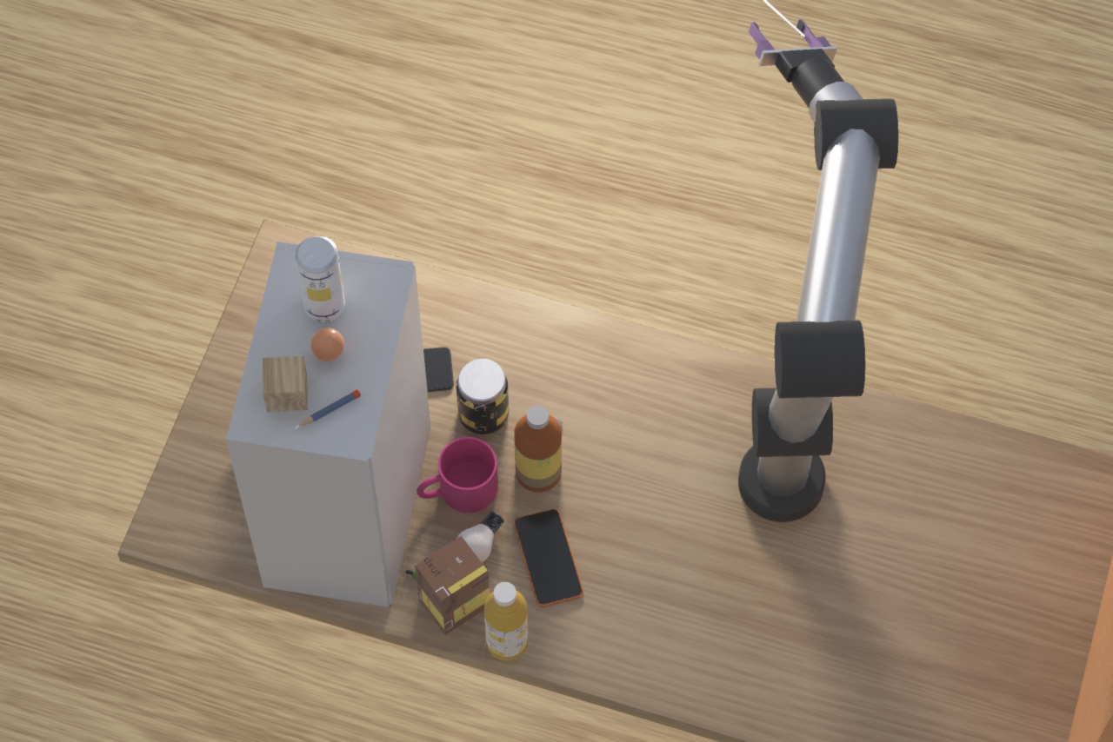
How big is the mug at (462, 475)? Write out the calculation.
True size ≈ 10.4 cm
Edges: (451, 506), (476, 438)
Size in the image = sqrt((476 - 451)^2 + (506 - 438)^2) = 72 px
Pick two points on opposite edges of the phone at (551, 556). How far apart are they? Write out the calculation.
True size ≈ 6.6 cm
Edges: (525, 564), (570, 551)
Size in the image = sqrt((570 - 525)^2 + (564 - 551)^2) = 47 px
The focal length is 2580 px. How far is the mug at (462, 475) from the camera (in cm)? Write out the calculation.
Depth = focal length * true size / size in the image = 2580 * 10.4 / 72 = 372.7 cm
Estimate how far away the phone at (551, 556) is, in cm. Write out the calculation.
Depth = focal length * true size / size in the image = 2580 * 6.6 / 47 = 362.3 cm
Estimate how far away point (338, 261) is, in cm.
320.2
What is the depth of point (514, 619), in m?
3.46
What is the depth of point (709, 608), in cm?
361.0
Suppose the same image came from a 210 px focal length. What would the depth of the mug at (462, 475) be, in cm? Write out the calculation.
Depth = focal length * true size / size in the image = 210 * 10.4 / 72 = 30.3 cm
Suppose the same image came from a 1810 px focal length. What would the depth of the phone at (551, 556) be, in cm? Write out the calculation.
Depth = focal length * true size / size in the image = 1810 * 6.6 / 47 = 254.2 cm
